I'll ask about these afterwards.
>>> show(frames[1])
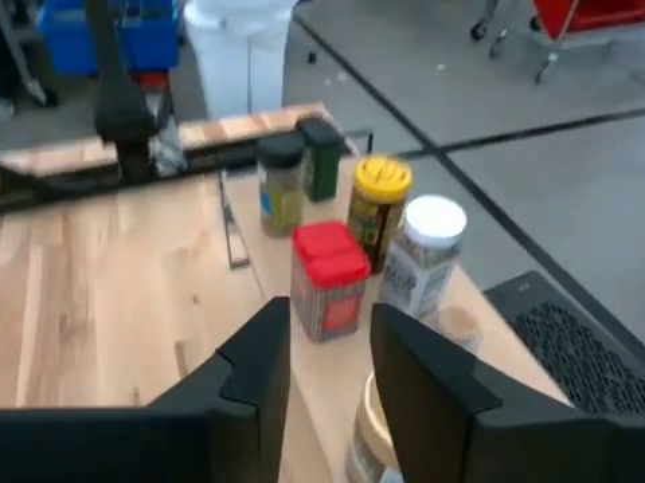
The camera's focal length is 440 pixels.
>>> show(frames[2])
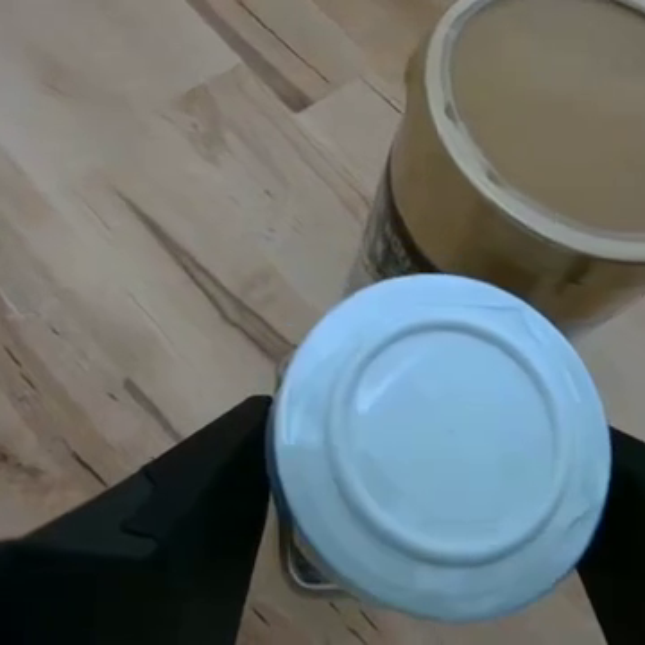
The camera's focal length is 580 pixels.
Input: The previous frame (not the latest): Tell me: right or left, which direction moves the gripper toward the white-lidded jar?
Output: Right.
